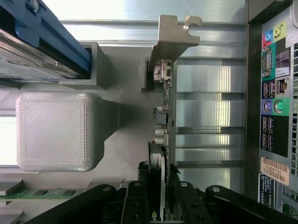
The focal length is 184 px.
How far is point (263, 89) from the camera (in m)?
0.19
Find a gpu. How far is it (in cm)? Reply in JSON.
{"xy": [163, 116], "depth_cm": 13.8}
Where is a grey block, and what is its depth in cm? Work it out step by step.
Location: (56, 131)
Edge pixels: (69, 92), (69, 171)
Apparent size = 171 - 92 = 79 px
Real size: about 2.7 cm
Depth = focal length * real size / apparent size = 184 * 2.7 / 79 = 6.3 cm
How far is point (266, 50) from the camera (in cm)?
18.3
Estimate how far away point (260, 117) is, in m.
0.20
